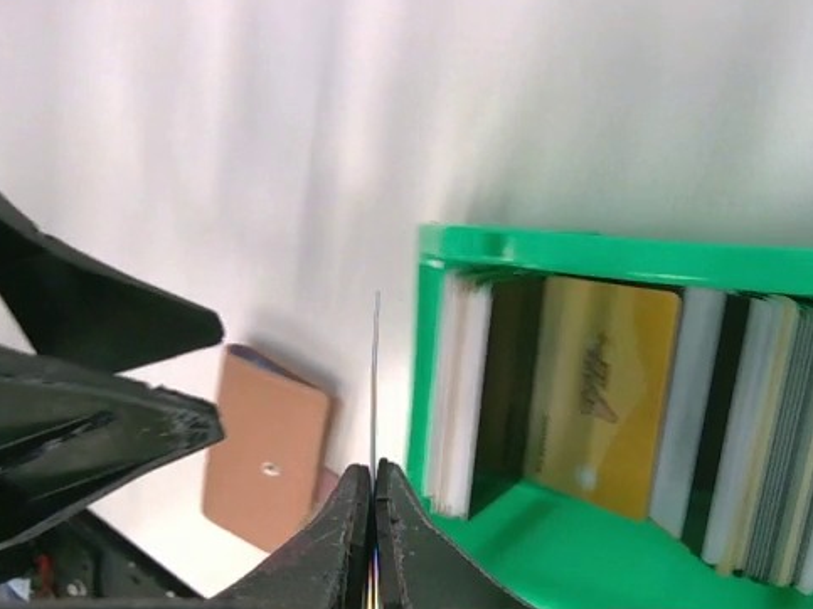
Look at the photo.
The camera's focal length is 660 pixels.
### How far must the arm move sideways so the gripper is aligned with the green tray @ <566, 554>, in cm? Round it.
From here, 6 cm to the right.

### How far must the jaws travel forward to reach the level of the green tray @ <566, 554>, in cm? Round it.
Around 2 cm to go.

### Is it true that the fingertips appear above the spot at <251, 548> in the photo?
Yes.

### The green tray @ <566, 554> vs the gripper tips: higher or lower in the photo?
In the photo, the green tray @ <566, 554> appears lower than the gripper tips.

